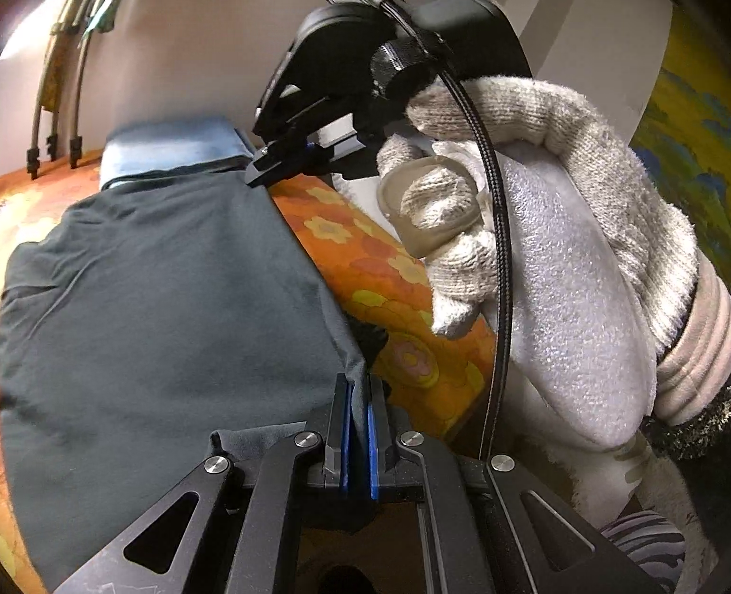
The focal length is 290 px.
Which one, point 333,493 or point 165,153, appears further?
point 165,153

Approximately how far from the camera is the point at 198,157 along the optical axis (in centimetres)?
32.9

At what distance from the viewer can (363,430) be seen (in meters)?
0.090

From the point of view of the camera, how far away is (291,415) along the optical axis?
123 mm

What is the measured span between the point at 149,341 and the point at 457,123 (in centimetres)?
18.7

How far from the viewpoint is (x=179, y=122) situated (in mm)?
401

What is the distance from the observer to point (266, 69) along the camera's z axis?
44.8 centimetres

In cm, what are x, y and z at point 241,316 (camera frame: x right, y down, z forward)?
(-7.2, 1.1, 15.8)

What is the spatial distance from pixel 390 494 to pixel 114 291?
217mm

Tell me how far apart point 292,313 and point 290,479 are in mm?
111

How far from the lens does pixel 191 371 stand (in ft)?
0.436

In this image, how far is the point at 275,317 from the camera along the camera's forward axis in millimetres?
160

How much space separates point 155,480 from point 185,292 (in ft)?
0.388

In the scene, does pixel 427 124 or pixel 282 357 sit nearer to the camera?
pixel 427 124

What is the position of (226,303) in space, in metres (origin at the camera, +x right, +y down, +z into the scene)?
(-0.084, 0.003, 0.163)

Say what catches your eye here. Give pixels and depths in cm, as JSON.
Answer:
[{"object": "dark pants", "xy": [165, 295], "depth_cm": 16.1}]

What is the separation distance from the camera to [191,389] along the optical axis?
0.415 ft

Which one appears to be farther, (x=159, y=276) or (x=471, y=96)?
(x=159, y=276)
